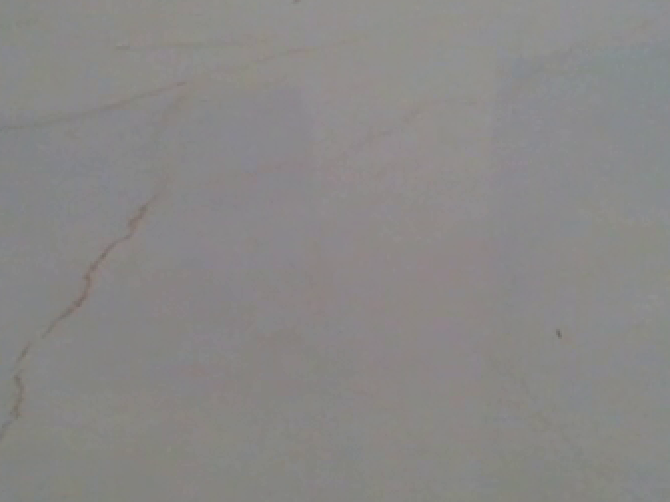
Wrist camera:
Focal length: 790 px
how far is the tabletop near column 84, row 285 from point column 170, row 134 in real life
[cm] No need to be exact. 7
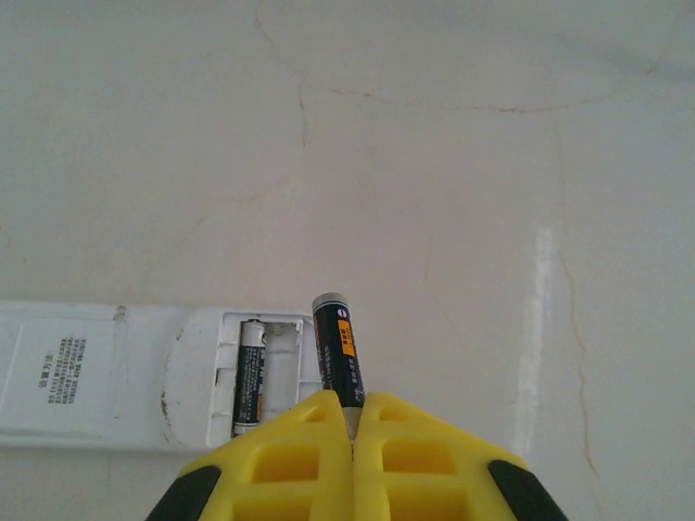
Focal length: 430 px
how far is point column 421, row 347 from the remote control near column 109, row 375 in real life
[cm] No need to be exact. 12
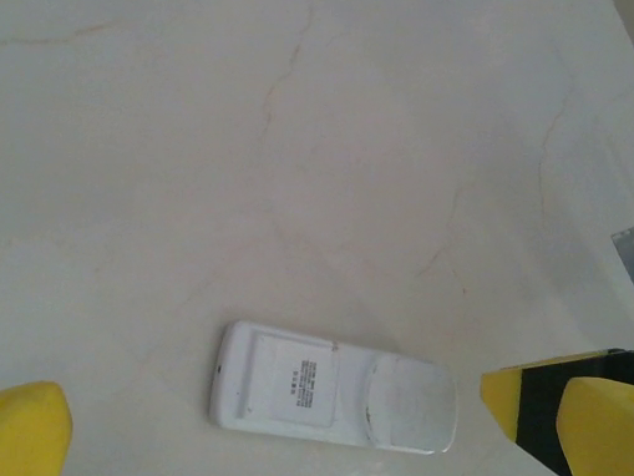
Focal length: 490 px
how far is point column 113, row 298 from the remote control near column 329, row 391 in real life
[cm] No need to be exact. 13
